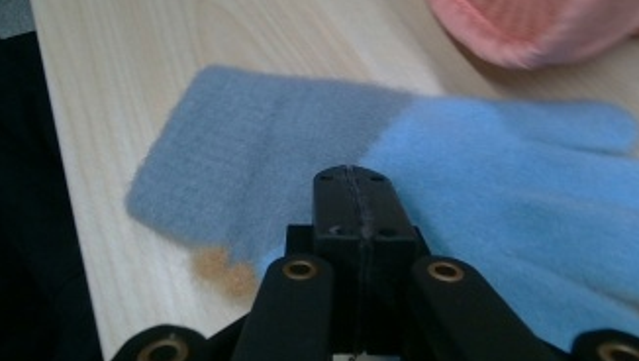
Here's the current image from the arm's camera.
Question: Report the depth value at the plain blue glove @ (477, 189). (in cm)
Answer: 11.0

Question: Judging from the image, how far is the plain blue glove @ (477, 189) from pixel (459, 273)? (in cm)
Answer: 4.5

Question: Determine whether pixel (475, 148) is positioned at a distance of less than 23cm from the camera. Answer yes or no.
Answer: yes

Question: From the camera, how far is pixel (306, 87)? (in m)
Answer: 0.139

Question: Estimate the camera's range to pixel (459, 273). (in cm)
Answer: 7.1

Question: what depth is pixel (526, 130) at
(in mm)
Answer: 114

